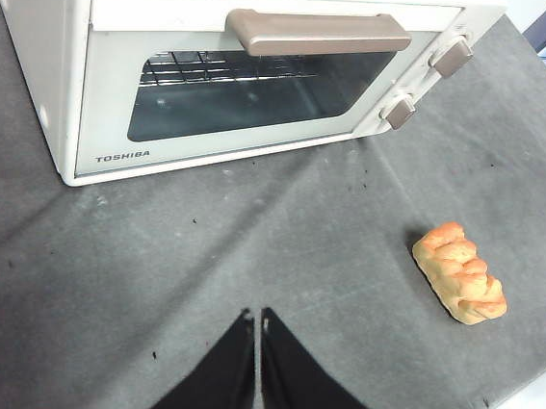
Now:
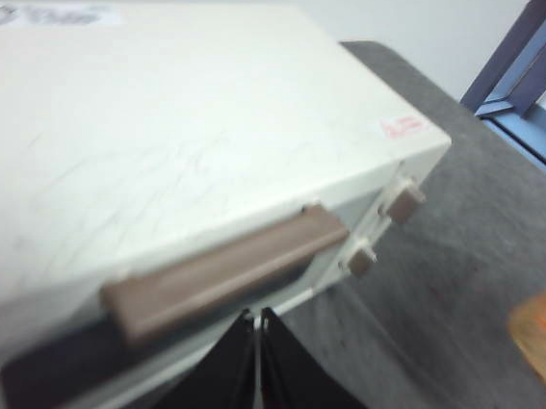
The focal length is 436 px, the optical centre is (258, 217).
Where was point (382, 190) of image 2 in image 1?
[439, 35]
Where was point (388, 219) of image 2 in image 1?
[433, 75]
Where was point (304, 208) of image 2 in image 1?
[379, 15]
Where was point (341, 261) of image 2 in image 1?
[383, 109]
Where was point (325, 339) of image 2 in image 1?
[352, 178]
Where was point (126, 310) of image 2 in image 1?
[249, 28]
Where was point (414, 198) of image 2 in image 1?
[463, 53]
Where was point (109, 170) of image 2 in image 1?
out of view
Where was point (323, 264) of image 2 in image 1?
[367, 105]
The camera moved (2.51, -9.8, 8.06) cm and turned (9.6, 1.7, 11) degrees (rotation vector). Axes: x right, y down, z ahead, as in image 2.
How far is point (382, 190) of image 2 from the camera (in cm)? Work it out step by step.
In image 1: (439, 35)
Lens distortion: small
With the camera's turn undone = (439, 35) rotated by (-9.6, -1.7, -11) degrees = (386, 90)
Shift in y = 90 - 190 = -100 px
Pixels from centre = 90 - 217 = -127 px
Depth = (focal length × move down - pixels from centre × move ahead) / shift = (436 × (-9.8) - (-127) × 8.06) / (-100) = (-4272.8 - (-1023.62)) / (-100) = -3249.18 / (-100) = 32.5 cm
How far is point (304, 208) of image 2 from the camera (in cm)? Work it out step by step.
In image 1: (379, 15)
Lens distortion: small
With the camera's turn undone = (379, 15) rotated by (-9.6, -1.7, -11) degrees = (327, 82)
Shift in y = 82 - 208 = -126 px
Pixels from centre = 82 - 217 = -135 px
Depth = (focal length × move down - pixels from centre × move ahead) / shift = (436 × (-9.8) - (-135) × 8.06) / (-126) = (-4272.8 - (-1088.1)) / (-126) = -3184.7 / (-126) = 25.3 cm
